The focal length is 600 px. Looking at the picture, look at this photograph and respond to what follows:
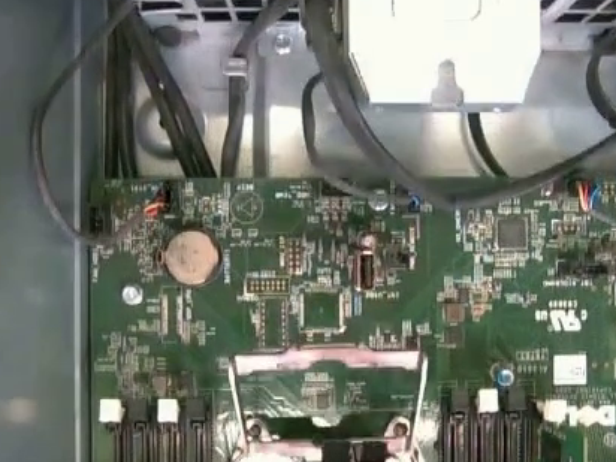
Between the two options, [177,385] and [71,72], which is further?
[177,385]

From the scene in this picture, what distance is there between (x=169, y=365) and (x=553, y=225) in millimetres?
158

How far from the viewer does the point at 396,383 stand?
0.226 metres

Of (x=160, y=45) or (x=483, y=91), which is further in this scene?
(x=160, y=45)

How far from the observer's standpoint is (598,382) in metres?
0.226

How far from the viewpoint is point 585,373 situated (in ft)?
0.741

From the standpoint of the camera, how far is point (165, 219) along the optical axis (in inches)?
8.99

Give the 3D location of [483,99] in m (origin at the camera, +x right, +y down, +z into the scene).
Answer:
(0.044, -0.033, 0.147)

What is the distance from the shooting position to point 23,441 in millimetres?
180

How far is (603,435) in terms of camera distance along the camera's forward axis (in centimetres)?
22.5

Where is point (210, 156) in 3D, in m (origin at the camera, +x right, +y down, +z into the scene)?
(-0.040, -0.031, 0.245)

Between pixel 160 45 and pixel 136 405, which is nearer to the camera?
pixel 136 405

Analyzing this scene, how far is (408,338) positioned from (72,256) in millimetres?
129

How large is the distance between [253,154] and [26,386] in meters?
0.119

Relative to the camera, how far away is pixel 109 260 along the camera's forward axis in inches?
8.99

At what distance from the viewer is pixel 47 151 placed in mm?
198

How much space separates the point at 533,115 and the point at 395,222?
0.075 m
